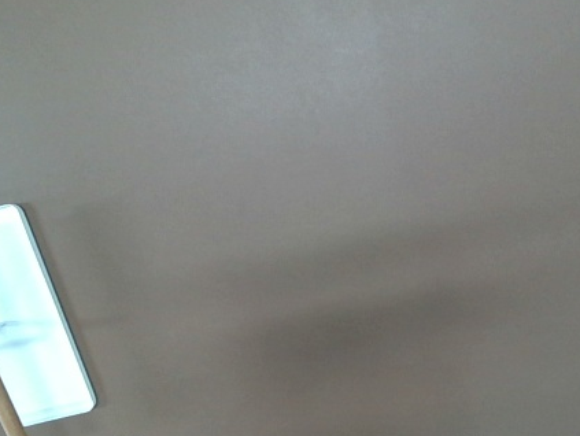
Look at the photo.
[request] how far away is the surface at x=565, y=70 from the camera in this shot
Round it. Say it as you would aloud.
[reply] Forty-nine centimetres.
[request] how far away is the surface at x=513, y=225 from the camera in this shot
Round it. Say it as you would aloud.
[reply] Fifty-two centimetres.
[request] how far away is the surface at x=41, y=235 from the camera in this shot
Round it. Say it as you would aloud.
[reply] Fifty-eight centimetres.
[request] how far away is the surface at x=531, y=298 from the camera in this shot
Round it. Say it as you would aloud.
[reply] Fifty-three centimetres.
